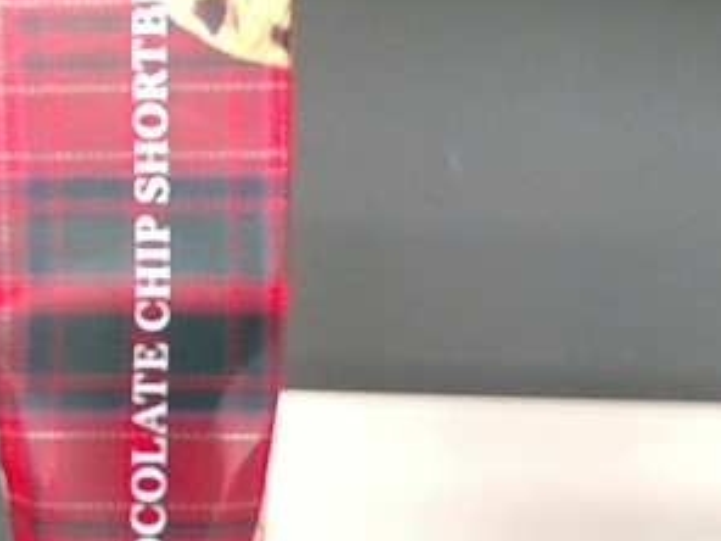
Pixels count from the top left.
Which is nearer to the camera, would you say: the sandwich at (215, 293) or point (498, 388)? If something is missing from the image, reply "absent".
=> absent
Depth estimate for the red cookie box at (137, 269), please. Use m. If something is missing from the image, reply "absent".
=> about 0.110 m
